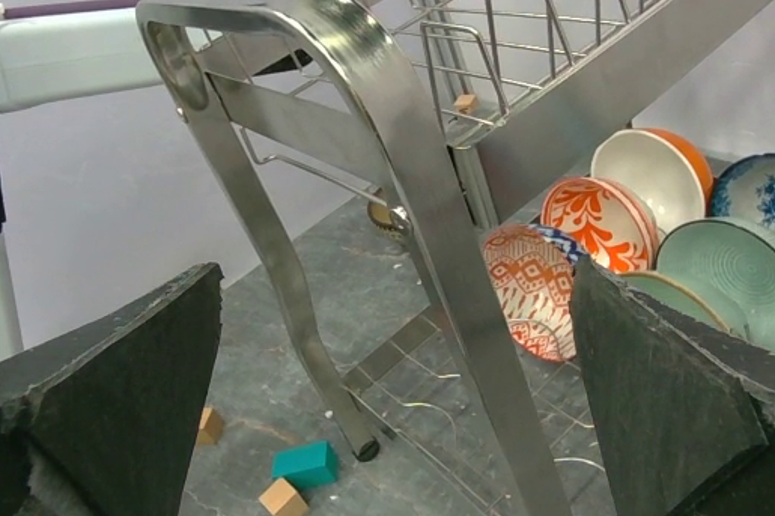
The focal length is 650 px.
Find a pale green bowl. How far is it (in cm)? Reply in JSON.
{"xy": [726, 256], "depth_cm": 45.7}
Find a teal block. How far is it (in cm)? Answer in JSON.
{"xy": [304, 464], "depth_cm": 54.5}
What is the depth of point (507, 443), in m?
0.234
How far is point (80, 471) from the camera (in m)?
0.083
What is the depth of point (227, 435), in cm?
63.5
